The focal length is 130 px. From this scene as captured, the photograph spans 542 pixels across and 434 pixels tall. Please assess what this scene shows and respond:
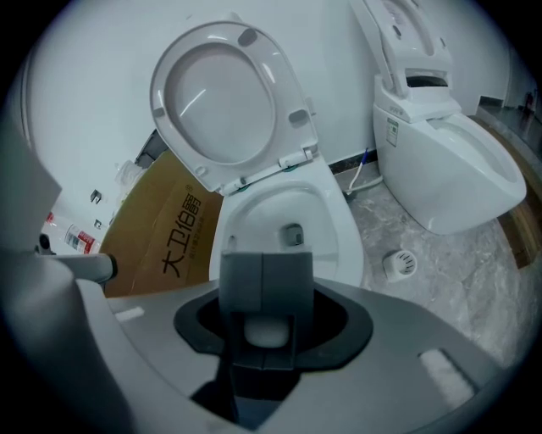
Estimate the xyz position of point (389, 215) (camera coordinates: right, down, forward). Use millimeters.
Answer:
(548, 5, 478)

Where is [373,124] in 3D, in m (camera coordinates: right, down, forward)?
(0.463, -0.414, 0.419)

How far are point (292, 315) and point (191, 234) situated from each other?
0.517m

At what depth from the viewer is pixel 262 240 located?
17.85 inches

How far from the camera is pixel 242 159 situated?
0.322m

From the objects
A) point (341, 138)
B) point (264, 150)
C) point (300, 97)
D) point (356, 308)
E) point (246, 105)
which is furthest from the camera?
point (341, 138)

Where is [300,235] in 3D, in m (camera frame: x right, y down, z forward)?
(0.117, 0.088, 0.533)

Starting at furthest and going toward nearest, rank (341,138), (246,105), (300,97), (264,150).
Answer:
(341,138) > (264,150) > (246,105) > (300,97)

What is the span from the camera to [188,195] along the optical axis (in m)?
0.494

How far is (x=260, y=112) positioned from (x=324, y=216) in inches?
11.19

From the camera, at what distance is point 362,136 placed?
21.12 inches

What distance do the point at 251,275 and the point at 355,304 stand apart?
0.060m

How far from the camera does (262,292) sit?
0.215ft

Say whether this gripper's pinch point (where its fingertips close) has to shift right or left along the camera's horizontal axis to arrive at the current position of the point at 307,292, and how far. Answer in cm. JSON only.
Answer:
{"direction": "right", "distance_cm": 2.7}

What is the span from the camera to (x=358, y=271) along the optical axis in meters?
0.161

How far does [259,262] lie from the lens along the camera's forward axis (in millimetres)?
73

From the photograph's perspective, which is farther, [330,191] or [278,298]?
[330,191]

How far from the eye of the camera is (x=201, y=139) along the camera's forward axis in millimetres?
278

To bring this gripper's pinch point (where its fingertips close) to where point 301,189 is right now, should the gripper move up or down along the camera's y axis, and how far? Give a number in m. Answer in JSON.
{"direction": "up", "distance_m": 0.123}

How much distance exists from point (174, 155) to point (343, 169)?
0.920m

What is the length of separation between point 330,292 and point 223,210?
1.279 ft

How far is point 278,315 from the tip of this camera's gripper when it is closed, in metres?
0.046

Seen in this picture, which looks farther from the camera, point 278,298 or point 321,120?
point 321,120

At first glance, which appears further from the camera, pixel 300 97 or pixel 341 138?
pixel 341 138

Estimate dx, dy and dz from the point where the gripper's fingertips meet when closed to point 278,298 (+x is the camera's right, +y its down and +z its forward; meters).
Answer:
(0.010, -0.006, -0.042)

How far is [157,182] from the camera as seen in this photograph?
37.2 centimetres

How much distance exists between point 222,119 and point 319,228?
376 millimetres
